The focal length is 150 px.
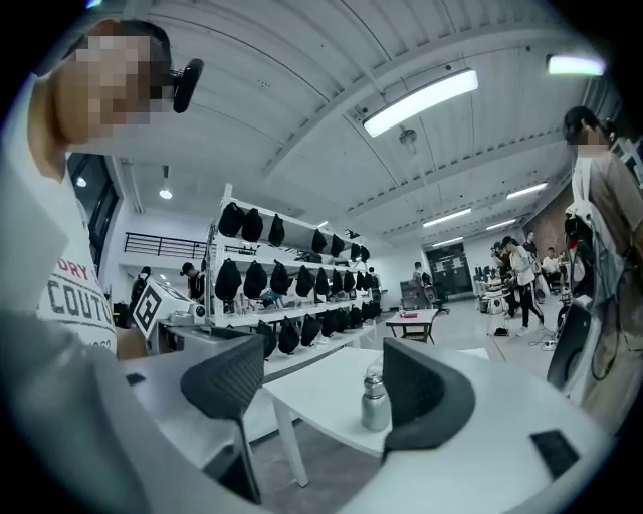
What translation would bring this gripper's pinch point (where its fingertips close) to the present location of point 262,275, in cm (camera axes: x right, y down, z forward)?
(-36.8, 2.6, 82.5)

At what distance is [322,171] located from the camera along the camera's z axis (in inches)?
81.35

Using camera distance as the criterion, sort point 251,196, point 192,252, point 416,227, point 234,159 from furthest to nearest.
point 192,252
point 416,227
point 251,196
point 234,159

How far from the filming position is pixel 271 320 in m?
1.004

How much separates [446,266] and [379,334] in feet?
13.068

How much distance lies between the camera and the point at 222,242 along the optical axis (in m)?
0.868

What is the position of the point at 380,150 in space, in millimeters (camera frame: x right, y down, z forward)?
(800, -1542, 1708)

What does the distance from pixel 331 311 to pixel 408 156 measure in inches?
94.28

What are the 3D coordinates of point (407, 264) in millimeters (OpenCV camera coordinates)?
(3011, 47, 4904)

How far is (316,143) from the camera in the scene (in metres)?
1.576

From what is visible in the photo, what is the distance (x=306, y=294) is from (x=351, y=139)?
1.882 metres

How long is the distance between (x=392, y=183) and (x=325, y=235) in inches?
70.49

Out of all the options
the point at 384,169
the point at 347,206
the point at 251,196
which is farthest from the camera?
the point at 347,206

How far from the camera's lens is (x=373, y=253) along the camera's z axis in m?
5.653

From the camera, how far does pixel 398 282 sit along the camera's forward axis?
5.026 meters

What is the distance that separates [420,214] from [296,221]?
3.663m

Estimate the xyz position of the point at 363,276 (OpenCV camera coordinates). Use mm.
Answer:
(548, 177, 1946)

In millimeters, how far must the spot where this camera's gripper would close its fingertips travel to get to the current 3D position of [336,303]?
1521

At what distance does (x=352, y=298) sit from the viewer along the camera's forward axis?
2127mm

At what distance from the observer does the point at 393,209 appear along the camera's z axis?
3.255 m

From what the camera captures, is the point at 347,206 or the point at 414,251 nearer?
the point at 347,206

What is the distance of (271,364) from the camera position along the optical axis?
0.920 m

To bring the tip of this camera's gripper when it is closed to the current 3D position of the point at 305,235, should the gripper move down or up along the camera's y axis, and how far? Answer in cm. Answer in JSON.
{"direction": "up", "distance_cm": 36.7}

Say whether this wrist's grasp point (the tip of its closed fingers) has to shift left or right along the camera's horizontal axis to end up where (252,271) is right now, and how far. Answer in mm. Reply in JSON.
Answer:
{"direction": "left", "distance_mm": 429}

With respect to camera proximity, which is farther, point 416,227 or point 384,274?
point 384,274

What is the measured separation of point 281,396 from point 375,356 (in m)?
0.505

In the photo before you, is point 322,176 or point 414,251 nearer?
point 322,176
